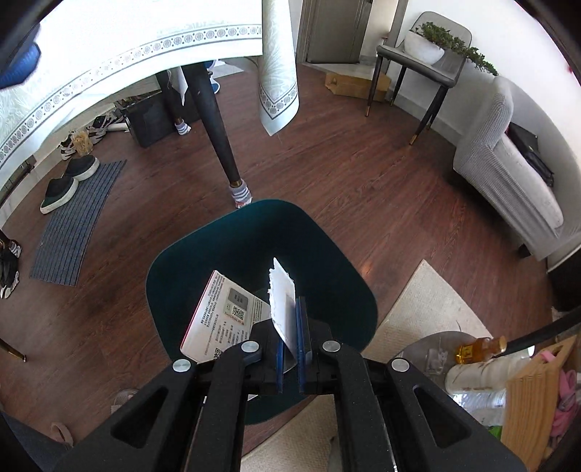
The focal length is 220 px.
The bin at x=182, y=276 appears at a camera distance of 0.284 m.
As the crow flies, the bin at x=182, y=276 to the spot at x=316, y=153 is 0.692 m.
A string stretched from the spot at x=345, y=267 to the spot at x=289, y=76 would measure 0.295 m.
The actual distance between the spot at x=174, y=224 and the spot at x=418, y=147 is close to 1.159 m.
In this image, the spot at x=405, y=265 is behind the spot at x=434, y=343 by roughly 0.238 m.
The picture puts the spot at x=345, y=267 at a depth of 0.258 m.
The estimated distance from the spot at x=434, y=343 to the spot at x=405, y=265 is 0.278 m.
